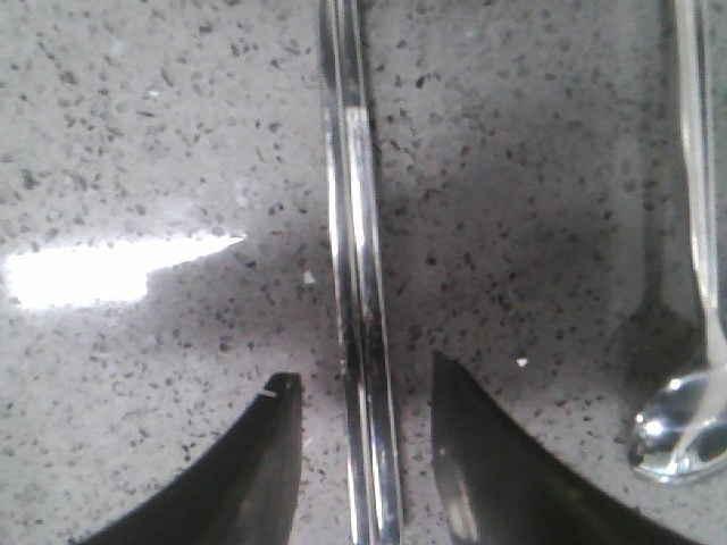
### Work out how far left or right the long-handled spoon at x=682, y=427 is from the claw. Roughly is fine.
3 inches right, roughly.

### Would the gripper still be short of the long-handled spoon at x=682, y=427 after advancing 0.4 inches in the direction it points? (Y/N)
Y

